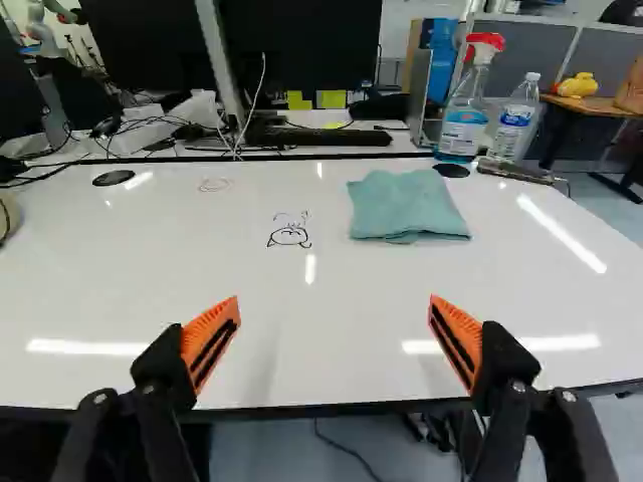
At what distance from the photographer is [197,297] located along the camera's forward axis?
0.293 metres

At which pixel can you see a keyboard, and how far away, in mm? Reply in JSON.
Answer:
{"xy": [328, 138], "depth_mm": 725}

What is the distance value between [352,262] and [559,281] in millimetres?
278

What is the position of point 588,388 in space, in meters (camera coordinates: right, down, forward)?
(0.242, 0.131, 0.215)

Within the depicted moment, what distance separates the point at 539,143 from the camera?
2034 mm

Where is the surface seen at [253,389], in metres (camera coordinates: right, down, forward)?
(-0.069, 0.126, 0.215)

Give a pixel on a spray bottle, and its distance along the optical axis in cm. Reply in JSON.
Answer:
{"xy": [464, 114], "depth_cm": 56.6}

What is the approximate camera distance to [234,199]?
0.494 meters

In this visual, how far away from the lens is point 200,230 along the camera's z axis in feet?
1.337

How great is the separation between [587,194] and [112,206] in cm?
307.6

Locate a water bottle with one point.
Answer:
(514, 118)

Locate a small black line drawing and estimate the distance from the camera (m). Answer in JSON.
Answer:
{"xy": [289, 235], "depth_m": 0.393}

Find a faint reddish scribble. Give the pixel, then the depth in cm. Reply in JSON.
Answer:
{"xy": [215, 186], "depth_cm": 54.1}

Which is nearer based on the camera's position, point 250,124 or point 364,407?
point 364,407

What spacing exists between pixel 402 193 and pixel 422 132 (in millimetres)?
451

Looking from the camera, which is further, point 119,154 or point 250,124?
point 250,124

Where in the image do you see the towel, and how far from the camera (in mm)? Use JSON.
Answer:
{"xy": [404, 206], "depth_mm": 418}

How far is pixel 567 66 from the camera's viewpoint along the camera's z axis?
1675 millimetres

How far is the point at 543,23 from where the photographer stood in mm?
1476

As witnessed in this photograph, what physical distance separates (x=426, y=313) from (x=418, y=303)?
0.050ft

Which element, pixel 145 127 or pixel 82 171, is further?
pixel 145 127

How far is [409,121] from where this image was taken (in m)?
0.861

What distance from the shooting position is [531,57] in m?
1.621
